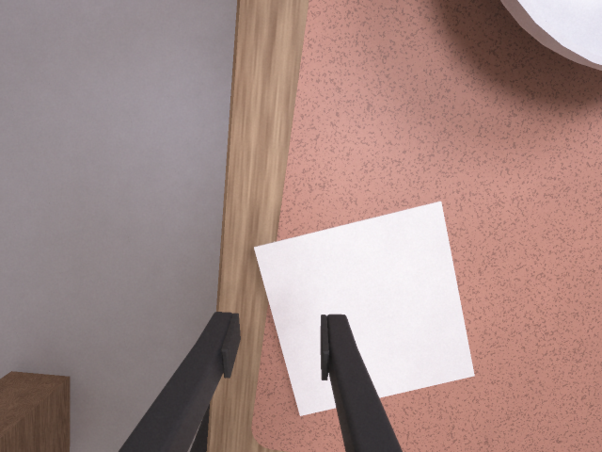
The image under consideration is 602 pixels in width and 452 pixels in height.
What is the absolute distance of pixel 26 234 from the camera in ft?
3.821

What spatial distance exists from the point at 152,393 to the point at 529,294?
134.1 centimetres

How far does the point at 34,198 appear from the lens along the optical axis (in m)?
1.148

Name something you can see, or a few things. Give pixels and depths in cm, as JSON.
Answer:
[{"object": "tile", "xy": [377, 298], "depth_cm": 21.0}]

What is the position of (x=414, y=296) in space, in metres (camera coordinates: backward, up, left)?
(-0.210, -0.041, -0.067)

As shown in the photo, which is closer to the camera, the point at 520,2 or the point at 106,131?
the point at 520,2

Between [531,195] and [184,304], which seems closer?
[531,195]

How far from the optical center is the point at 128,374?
1.238 m

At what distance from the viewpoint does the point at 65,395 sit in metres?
1.216

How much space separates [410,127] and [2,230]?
1.416m

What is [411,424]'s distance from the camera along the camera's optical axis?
0.736 ft

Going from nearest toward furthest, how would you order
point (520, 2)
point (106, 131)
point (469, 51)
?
point (520, 2) < point (469, 51) < point (106, 131)

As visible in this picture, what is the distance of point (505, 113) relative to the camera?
19.7cm

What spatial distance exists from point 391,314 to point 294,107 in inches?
5.18

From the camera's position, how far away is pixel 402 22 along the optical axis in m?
0.190

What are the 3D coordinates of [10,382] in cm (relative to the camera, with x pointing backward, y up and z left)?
(-117.0, -51.4, 95.2)

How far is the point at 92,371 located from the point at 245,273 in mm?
1323

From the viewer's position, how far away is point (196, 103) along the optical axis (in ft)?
3.632
